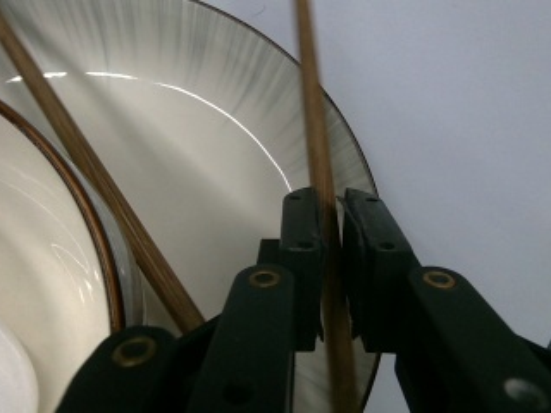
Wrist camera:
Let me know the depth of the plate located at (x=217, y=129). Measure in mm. 135 millimetres.
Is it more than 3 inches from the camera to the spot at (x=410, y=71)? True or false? True.
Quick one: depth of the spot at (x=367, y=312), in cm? 7.6 centimetres.
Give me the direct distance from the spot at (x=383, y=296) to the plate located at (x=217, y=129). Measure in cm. 8.7 centimetres.
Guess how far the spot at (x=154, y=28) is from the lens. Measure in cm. 13.0 centimetres.
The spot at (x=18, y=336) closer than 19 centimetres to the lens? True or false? True.
